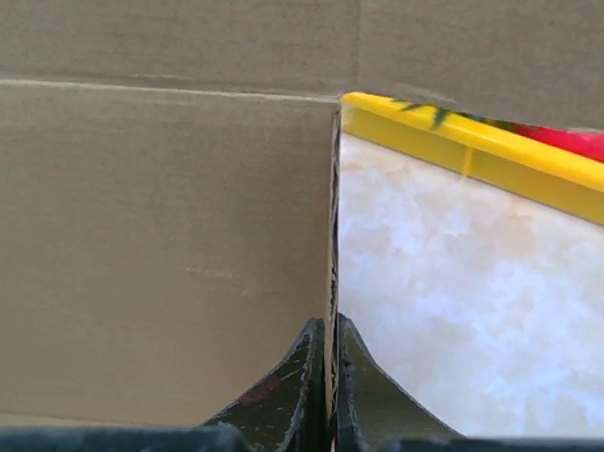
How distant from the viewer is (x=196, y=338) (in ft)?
0.64

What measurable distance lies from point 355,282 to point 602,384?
0.525 ft

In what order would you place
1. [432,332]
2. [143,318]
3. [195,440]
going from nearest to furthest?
[195,440], [143,318], [432,332]

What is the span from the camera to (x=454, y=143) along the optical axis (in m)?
0.34

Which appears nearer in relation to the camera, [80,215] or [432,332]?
[80,215]

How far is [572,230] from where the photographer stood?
1.103 ft

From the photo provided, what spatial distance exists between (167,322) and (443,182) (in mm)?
244

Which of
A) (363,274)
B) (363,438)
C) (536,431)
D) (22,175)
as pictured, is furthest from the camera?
(363,274)

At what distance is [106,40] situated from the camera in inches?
4.41

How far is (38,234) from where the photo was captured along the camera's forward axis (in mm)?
161

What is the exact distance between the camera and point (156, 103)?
0.12 m

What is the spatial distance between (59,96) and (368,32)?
0.234 ft

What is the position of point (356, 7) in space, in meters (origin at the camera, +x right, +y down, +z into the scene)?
(0.010, -0.041, 0.099)

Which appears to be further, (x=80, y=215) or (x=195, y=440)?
(x=80, y=215)

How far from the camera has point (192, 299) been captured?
17.6 centimetres

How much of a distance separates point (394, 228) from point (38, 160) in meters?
0.26

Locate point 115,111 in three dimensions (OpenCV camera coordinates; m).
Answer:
(-0.043, -0.026, 0.125)

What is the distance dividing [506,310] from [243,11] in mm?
271

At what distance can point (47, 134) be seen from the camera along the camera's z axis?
13.2 cm

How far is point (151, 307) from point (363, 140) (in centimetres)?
25.4

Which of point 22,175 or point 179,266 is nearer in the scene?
point 22,175

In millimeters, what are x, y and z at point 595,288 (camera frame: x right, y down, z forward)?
(185, 39, 313)

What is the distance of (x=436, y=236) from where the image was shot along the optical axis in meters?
0.35
